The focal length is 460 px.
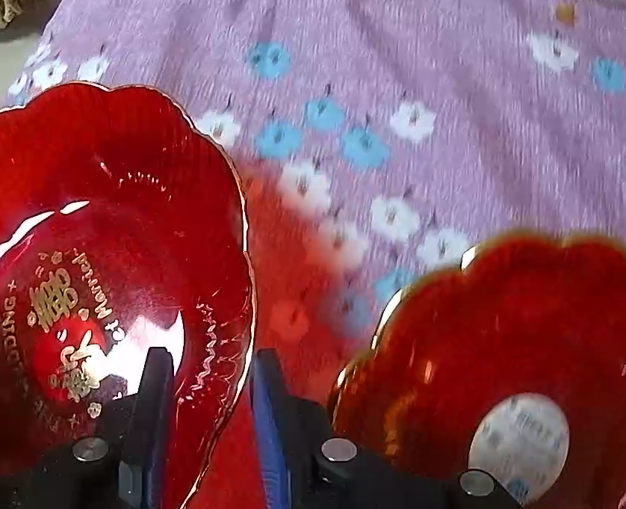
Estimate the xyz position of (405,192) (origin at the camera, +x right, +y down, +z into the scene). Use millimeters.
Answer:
(40, -26, 195)

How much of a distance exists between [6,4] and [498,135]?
163.2 centimetres

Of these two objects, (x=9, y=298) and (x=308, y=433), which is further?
(x=9, y=298)

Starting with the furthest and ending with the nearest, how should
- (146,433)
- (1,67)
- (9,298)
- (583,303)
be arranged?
(1,67), (9,298), (583,303), (146,433)

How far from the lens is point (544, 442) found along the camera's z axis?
0.159m

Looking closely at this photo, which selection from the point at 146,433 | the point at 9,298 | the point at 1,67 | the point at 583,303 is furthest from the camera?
the point at 1,67

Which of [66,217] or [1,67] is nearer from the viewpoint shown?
[66,217]

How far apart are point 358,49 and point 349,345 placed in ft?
0.465

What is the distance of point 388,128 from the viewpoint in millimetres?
203

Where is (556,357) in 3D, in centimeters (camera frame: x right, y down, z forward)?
(10.1, 4.1, 16.5)

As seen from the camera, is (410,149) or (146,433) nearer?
(146,433)

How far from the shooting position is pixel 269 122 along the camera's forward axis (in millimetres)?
215

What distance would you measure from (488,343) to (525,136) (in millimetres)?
93

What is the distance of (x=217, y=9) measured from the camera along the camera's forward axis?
0.235 metres

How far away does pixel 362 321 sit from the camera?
7.32 inches

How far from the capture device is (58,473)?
0.214ft

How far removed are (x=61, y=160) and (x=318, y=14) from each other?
0.153 metres

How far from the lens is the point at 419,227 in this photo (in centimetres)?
19.0

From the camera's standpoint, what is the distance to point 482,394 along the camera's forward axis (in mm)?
169

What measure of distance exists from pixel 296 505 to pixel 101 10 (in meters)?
0.300

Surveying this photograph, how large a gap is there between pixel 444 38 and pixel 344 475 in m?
0.207

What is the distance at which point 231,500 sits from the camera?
0.561 ft

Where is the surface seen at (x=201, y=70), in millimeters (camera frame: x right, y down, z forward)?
(-56, -98, 226)
